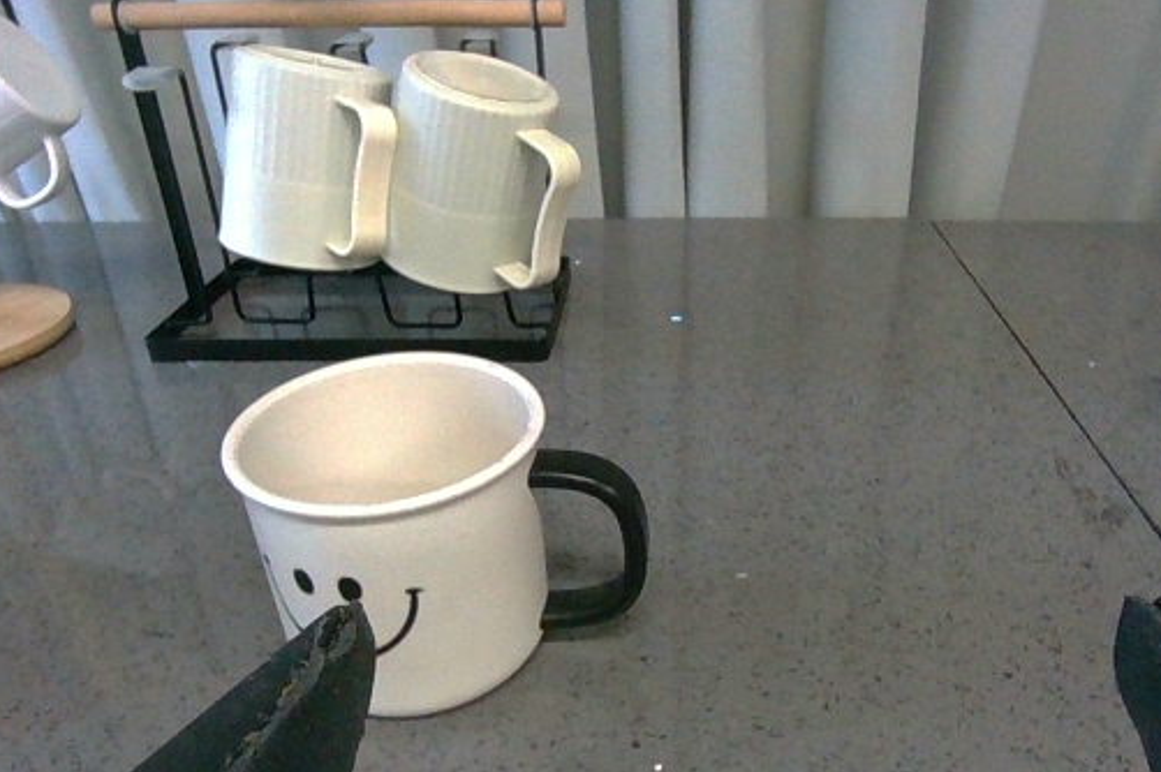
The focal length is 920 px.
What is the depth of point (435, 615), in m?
0.266
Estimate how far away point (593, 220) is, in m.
0.713
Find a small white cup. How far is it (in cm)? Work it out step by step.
Position in the image: (308, 132)
Endpoints: (302, 269), (314, 54)
Apparent span = √((314 − 302)² + (269 − 54)²) = 215 px
Physical span ≈ 10.2 cm
Depth = focal length × physical span ÷ apparent span = 920 × 10.2 ÷ 215 = 43.6 cm
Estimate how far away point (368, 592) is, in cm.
25.5
